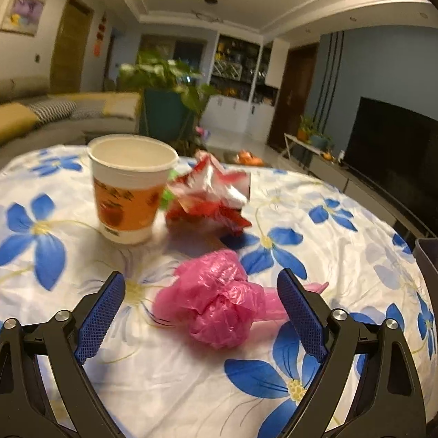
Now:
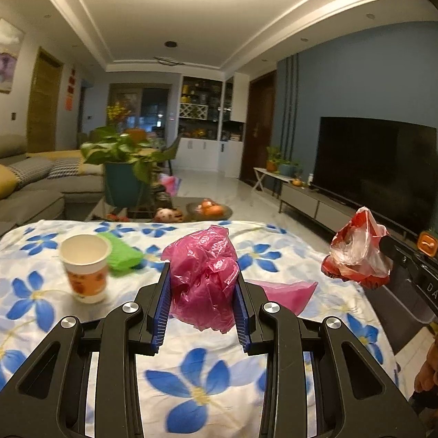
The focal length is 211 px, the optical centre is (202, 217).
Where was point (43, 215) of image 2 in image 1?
hidden
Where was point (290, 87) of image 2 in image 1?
[331, 62]
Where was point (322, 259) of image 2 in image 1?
[387, 229]
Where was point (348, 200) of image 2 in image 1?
[376, 185]
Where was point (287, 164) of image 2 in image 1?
[319, 135]
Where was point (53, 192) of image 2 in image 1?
[75, 131]
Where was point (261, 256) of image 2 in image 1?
[335, 212]
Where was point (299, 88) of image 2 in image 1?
[341, 64]
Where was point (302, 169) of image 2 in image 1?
[334, 145]
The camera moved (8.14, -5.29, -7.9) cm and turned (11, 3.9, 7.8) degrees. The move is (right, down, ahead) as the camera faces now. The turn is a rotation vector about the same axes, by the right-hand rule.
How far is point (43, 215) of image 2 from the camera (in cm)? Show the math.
Same point in image 1: hidden, so can't triangulate
Depth ≈ 103.8 cm
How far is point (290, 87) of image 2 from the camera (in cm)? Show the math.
Same point in image 1: (331, 62)
Lens distortion: too large to triangulate
Depth ≈ 262.0 cm
